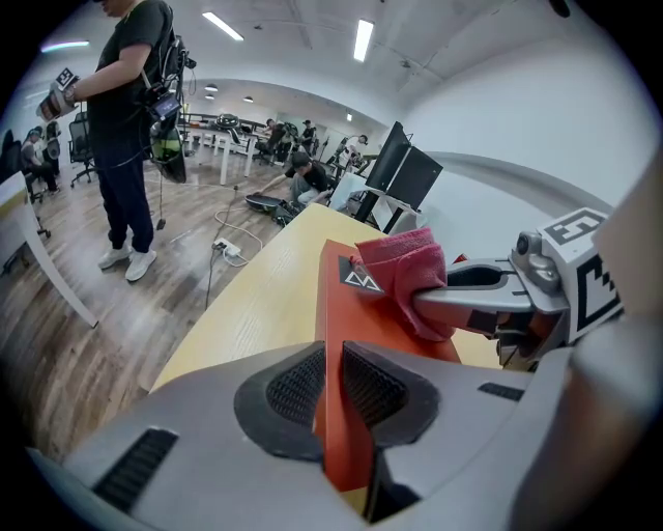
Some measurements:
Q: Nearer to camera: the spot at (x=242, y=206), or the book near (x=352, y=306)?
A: The book near (x=352, y=306).
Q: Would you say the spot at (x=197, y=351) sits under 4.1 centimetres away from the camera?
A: Nope.
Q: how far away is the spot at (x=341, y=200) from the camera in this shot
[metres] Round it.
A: 1.51 metres.
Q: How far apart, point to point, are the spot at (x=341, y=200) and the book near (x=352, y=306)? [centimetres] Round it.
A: 153 centimetres.
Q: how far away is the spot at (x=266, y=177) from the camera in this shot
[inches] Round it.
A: 107 inches.
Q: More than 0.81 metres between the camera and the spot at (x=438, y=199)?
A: Yep.
